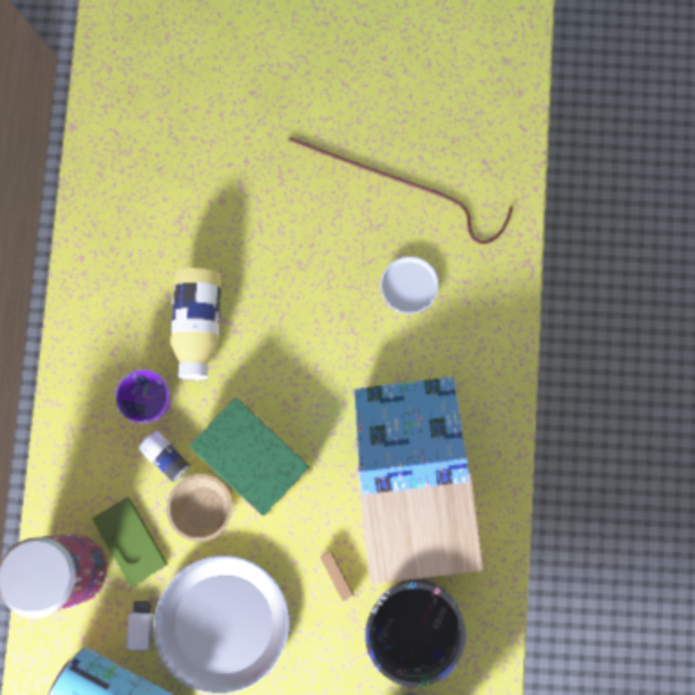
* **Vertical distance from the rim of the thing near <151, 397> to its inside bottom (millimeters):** 41
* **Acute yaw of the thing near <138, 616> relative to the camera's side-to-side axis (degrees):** 86
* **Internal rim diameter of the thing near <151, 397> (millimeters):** 51
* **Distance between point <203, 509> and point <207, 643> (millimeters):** 136
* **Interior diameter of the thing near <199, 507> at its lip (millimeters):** 61
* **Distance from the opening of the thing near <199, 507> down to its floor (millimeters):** 20
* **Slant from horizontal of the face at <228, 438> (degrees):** 0
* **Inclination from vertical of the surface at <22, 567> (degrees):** 90
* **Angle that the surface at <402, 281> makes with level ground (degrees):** 0
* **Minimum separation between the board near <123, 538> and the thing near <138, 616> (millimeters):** 14
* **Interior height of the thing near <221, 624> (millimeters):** 14
